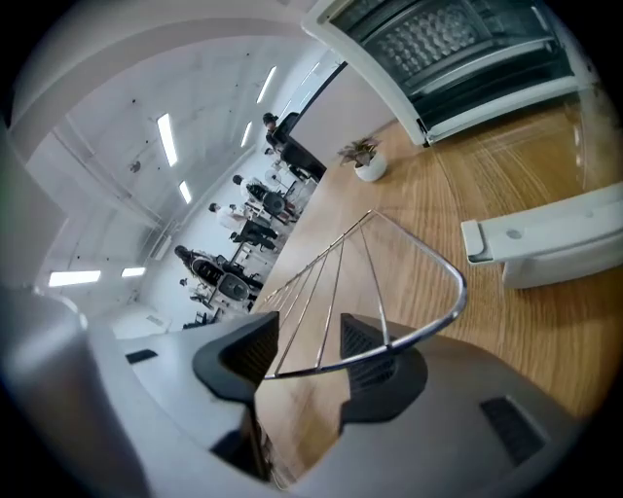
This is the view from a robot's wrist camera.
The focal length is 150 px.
| 3D dist the spot at (267, 205) to the rack at (390, 271) | 3.04 m |
| the spot at (245, 123) range from camera | 4.08 m |
| the spot at (219, 135) vs the rack at (390, 271) nearer | the rack at (390, 271) |
| the spot at (197, 165) camera range | 3.96 m |
